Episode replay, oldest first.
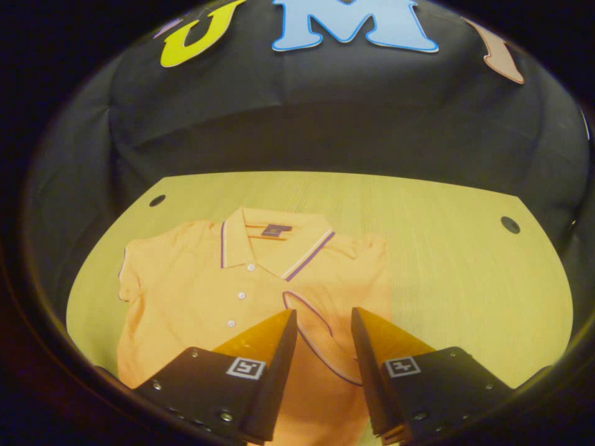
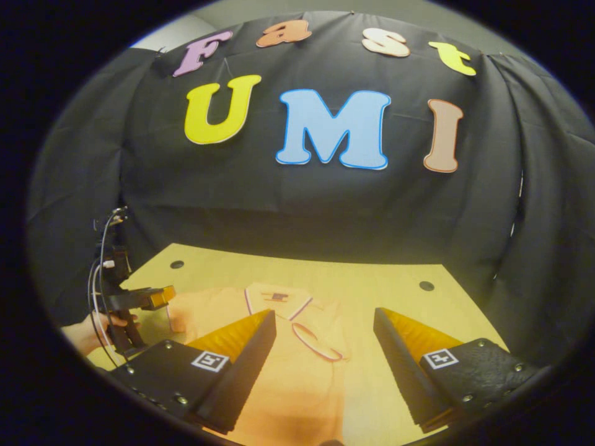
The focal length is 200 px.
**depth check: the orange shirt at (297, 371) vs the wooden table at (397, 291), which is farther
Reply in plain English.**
the wooden table

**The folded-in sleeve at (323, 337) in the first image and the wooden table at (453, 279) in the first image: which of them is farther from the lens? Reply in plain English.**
The wooden table, I'd say.

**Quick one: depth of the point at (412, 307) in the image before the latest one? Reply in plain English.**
The point at (412, 307) in the image before the latest one sits about 6.5 in away.

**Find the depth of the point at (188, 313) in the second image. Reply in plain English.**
I'd say 14.6 in.

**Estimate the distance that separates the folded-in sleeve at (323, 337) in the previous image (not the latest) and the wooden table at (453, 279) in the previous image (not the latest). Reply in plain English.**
About 6.9 in.

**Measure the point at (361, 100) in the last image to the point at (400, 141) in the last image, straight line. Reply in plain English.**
Straight line: 7.6 in.

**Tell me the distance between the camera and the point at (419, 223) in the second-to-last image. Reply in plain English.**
Somewhere near 10.5 in.

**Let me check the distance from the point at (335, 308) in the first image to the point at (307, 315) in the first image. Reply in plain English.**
Just about 1.1 in.

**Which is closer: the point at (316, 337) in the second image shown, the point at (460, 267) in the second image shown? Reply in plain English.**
The point at (316, 337) in the second image shown, it seems.

